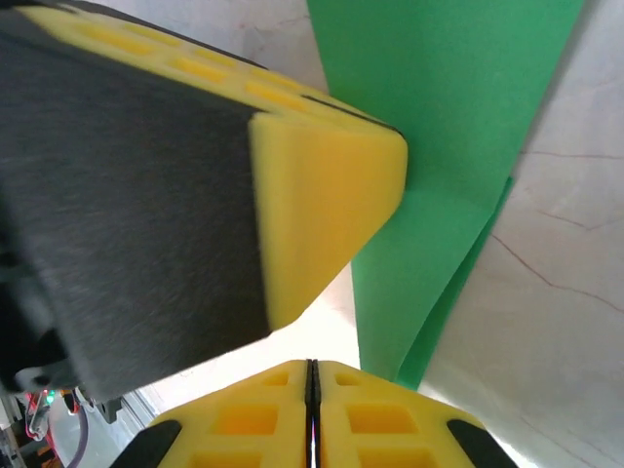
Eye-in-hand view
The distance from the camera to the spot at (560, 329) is 7.1 cm.
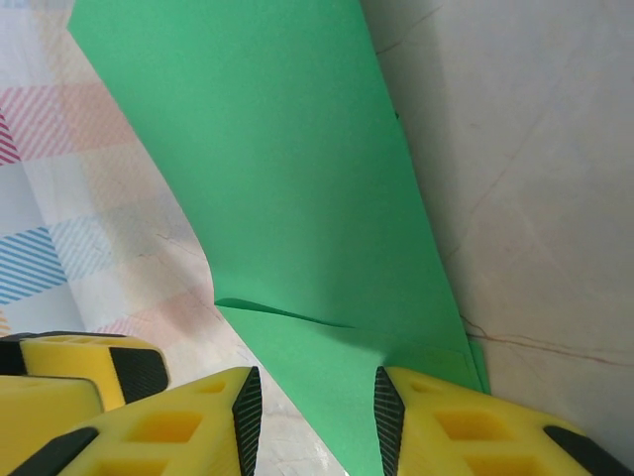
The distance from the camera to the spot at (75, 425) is 10.2 cm.
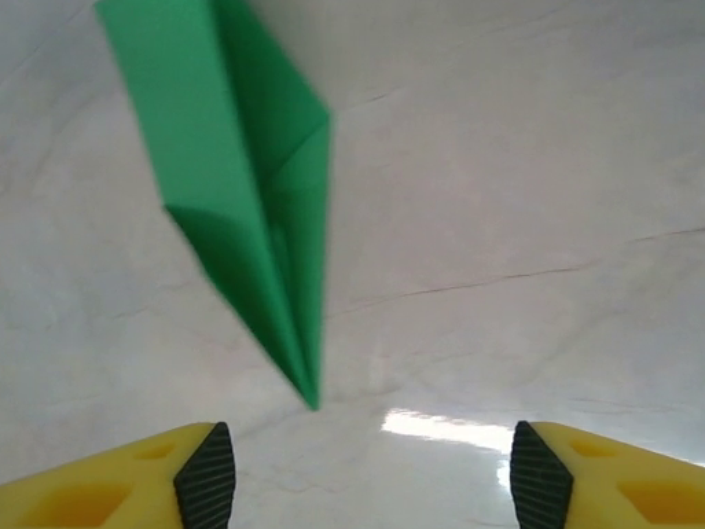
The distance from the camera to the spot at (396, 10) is 20.5 cm.
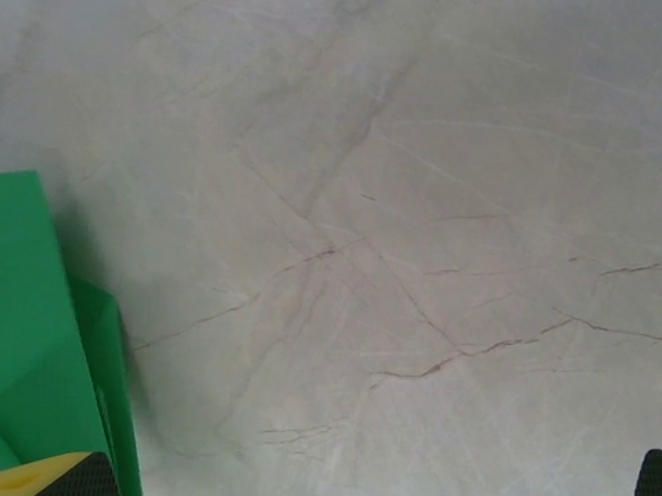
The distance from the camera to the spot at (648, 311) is 14.6 cm.
